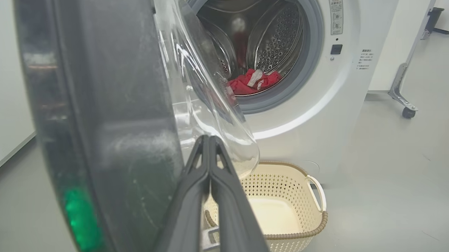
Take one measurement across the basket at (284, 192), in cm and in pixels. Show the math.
Physical span ≈ 20.6 cm
Endpoints: (271, 162), (307, 245)
Apparent span = √((307 - 271)² + (245 - 162)²) = 90 px
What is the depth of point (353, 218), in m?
0.557
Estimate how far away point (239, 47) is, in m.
0.768
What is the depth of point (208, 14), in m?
0.710
